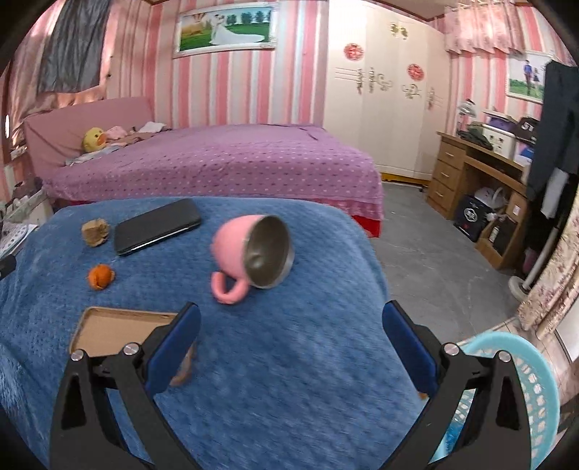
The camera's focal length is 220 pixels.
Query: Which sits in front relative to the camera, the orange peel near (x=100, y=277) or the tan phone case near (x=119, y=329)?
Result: the tan phone case
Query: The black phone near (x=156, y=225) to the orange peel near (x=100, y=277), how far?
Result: approximately 12.8cm
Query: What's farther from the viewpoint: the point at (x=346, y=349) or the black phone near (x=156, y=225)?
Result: the black phone near (x=156, y=225)
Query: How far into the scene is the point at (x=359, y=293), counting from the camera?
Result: approximately 23.8cm
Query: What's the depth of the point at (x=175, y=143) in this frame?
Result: approximately 120.2cm
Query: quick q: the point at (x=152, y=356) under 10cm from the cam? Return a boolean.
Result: true
